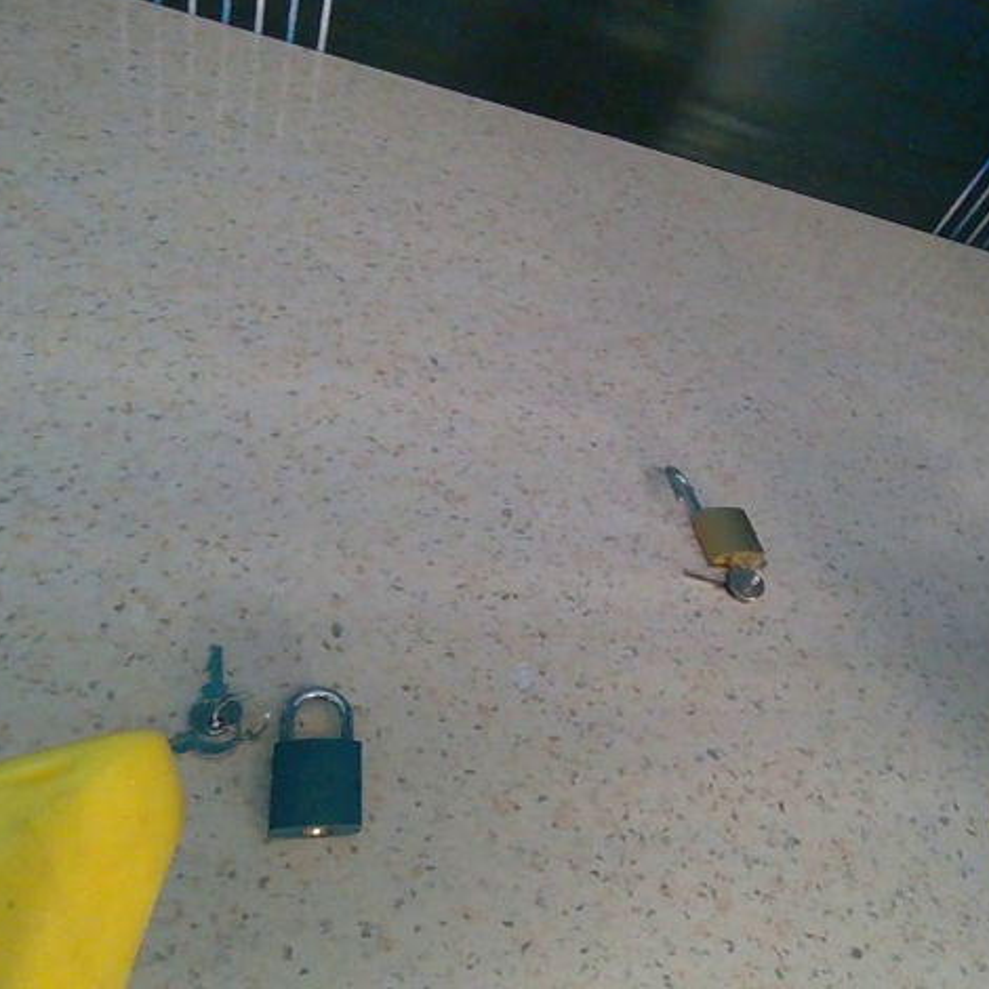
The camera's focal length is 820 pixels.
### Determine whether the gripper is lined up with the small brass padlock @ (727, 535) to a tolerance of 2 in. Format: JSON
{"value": false}

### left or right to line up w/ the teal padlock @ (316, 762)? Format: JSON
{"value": "left"}

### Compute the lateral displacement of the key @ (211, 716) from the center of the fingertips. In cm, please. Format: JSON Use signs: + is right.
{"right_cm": -10.6}

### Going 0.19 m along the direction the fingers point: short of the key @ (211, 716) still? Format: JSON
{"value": false}

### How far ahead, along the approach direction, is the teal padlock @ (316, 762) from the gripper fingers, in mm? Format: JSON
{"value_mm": 99}

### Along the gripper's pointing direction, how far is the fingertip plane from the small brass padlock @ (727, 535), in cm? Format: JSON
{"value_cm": 23.3}

